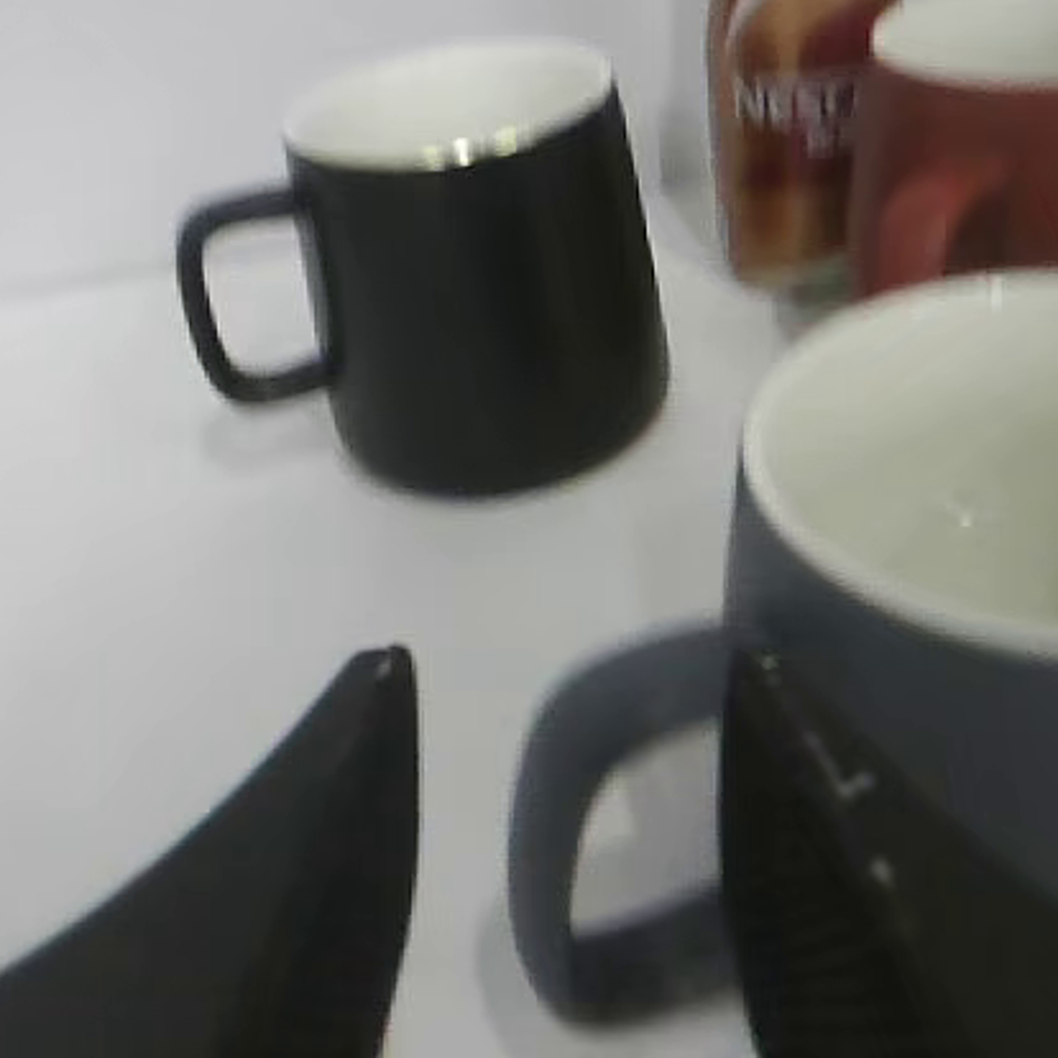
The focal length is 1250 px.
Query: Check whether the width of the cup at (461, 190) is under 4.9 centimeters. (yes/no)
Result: No
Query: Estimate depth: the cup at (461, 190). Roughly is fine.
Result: Roughly 27 centimeters.
